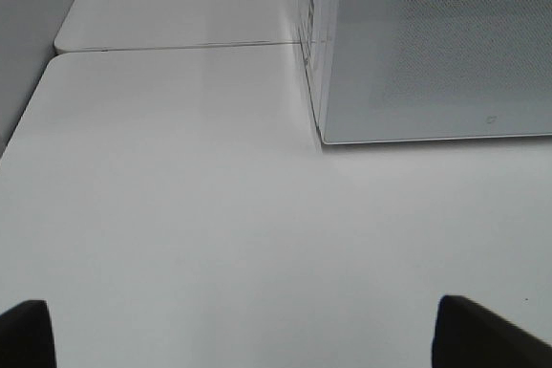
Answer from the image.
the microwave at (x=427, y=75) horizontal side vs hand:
right
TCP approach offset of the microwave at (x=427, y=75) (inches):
13.8
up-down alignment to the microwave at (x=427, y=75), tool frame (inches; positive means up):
1.2
